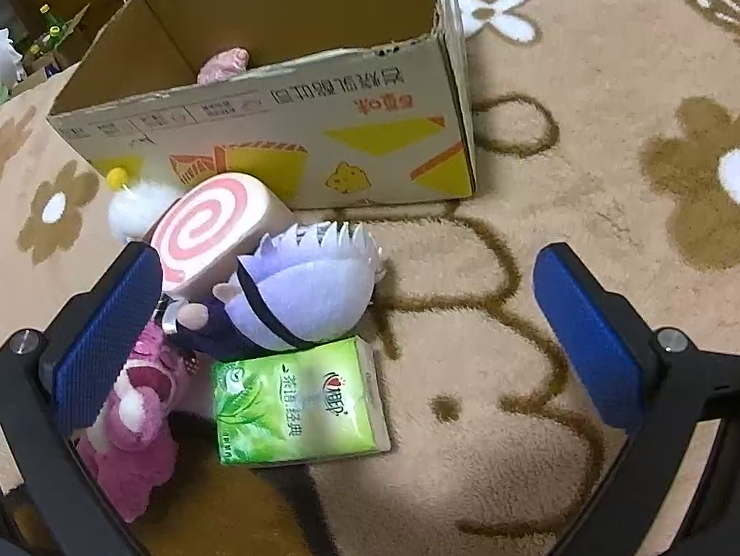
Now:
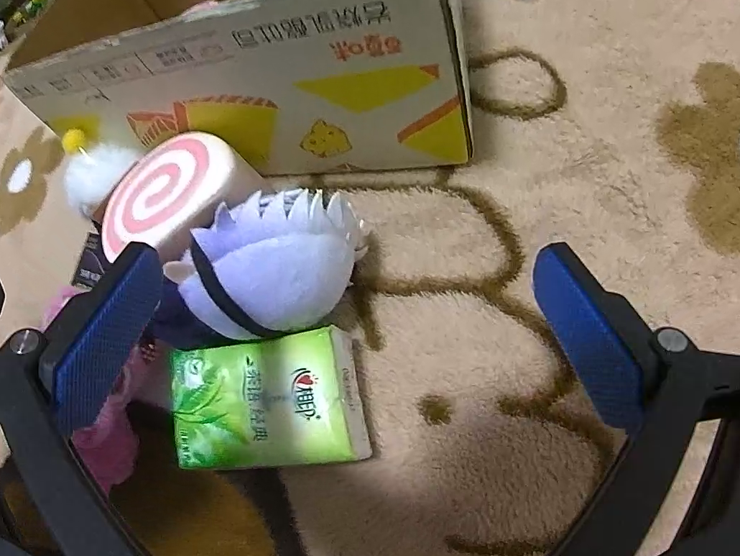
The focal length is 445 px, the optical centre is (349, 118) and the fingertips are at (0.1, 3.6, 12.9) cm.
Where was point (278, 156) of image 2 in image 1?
[305, 193]
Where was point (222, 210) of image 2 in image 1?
[265, 240]
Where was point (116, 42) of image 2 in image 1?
[165, 95]
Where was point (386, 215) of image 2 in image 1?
[401, 243]
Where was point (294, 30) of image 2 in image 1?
[324, 90]
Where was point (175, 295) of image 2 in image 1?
[221, 312]
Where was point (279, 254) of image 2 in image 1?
[313, 276]
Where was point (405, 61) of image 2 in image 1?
[416, 114]
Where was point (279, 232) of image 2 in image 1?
[313, 257]
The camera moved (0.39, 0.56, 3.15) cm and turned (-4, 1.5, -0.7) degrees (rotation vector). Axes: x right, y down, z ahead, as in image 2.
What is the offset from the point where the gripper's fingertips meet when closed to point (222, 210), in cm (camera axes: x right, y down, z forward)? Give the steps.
Same point in image 1: (265, 240)
Lens distortion: too large to triangulate
Depth by eye ≈ 14.0 cm
Right of the camera ≈ -4.2 cm
Down from the camera ≈ 3.0 cm
Offset = (right, down, depth) − fingertips = (-4.2, 3.0, 14.0) − (0.1, 3.6, 12.9) = (-4.3, -0.6, 1.1) cm
Would the fingertips close on that exact spot? maybe
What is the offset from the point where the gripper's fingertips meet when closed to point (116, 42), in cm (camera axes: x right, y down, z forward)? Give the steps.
Same point in image 1: (165, 95)
Lens distortion: too large to triangulate
Depth by eye ≈ 16.0 cm
Right of the camera ≈ -9.4 cm
Down from the camera ≈ -3.1 cm
Offset = (right, down, depth) − fingertips = (-9.4, -3.1, 16.0) − (0.1, 3.6, 12.9) = (-9.5, -6.7, 3.1) cm
Would the fingertips close on that exact spot? no
